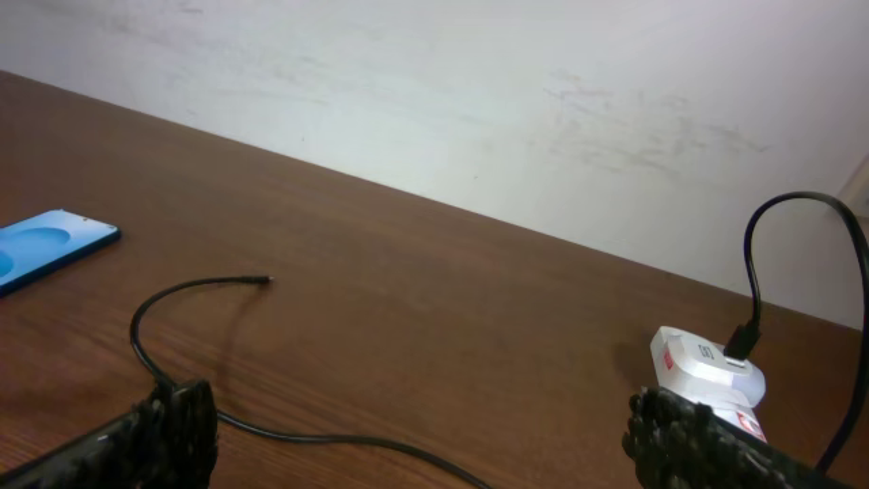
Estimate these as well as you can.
Euclidean distance, fingertips → the phone near column 49, row 239 (centimetres)? Leave out the unit.
43.3
